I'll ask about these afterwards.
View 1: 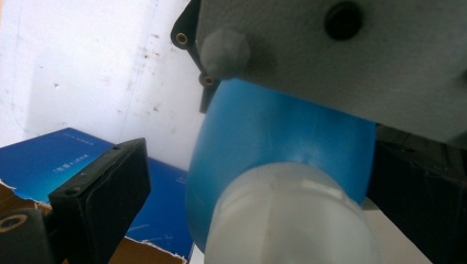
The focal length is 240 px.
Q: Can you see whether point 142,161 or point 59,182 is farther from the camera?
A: Point 59,182, I'd say.
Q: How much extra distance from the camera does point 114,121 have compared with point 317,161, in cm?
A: About 30.5 centimeters further away.
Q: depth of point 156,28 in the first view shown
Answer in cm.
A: Point 156,28 in the first view shown sits about 32.8 centimeters away.
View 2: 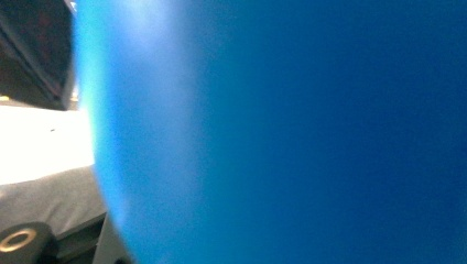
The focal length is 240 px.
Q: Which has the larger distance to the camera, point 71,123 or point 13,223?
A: Looks like point 71,123.
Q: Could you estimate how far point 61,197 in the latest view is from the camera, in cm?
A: Estimated at 32.6 centimeters.
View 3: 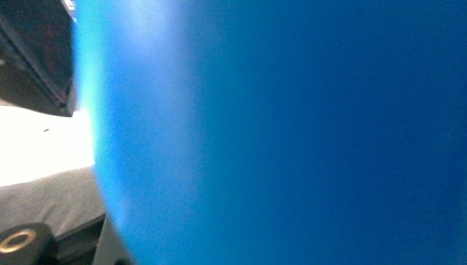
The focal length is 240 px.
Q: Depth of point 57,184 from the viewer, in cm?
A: Its depth is about 33.6 centimeters.
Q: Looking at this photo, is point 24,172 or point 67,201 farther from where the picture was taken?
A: Point 24,172 sits farther back.
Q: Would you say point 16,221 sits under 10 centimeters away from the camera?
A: no
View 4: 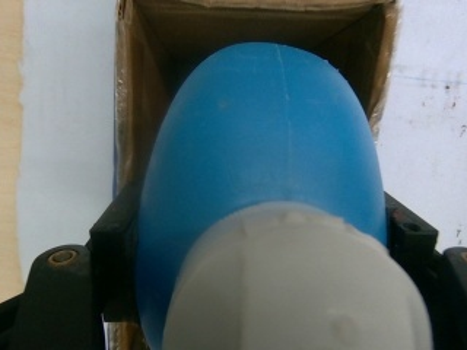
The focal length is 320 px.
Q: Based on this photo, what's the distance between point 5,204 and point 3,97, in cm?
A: ~10.3 centimeters
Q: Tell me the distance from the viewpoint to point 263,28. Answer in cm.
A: It's roughly 14.6 centimeters from the lens.
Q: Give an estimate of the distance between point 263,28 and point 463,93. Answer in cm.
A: It's about 24.2 centimeters.
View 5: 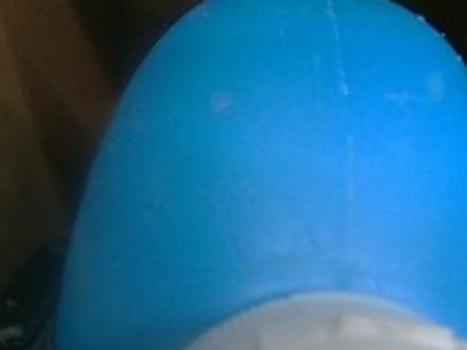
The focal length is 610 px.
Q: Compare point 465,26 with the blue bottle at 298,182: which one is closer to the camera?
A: That would be the blue bottle at 298,182.
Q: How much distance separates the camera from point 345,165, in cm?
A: That's 7.4 centimeters.
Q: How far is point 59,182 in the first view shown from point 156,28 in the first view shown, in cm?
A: Roughly 22.7 centimeters in a straight line.
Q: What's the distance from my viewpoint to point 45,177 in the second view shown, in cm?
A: Depth: 33.9 centimeters.
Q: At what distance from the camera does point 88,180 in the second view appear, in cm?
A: Estimated at 35.0 centimeters.
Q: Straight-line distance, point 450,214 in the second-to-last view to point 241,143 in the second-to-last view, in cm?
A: Roughly 31.3 centimeters.
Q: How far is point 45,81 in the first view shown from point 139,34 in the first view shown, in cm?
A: Somewhere around 16.6 centimeters.
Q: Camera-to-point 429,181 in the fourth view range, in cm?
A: It's about 30.4 centimeters away.
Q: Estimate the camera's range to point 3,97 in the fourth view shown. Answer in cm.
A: It's roughly 27.8 centimeters from the lens.
